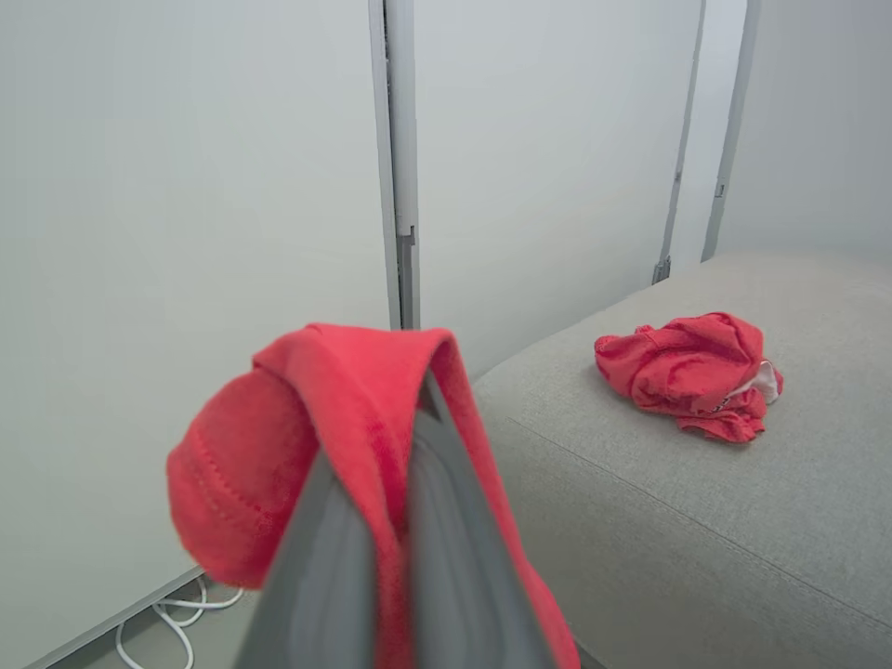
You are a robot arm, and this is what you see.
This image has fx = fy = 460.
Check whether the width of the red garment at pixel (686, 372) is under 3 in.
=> no
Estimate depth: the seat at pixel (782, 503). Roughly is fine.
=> The depth is 15 in.
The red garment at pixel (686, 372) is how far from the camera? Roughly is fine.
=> It's roughly 18 in from the lens.
